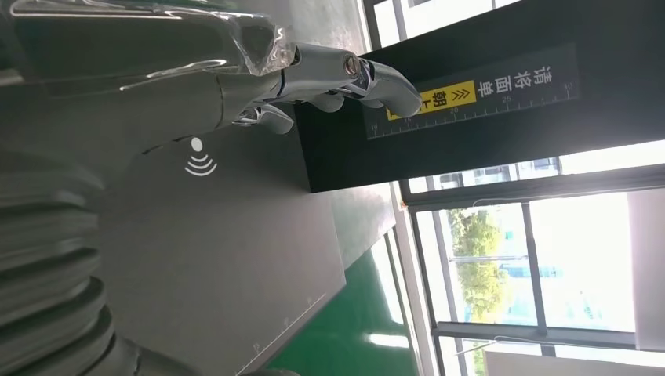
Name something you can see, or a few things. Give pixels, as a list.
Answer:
- black column [470,102]

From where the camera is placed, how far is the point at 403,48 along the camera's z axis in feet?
1.248
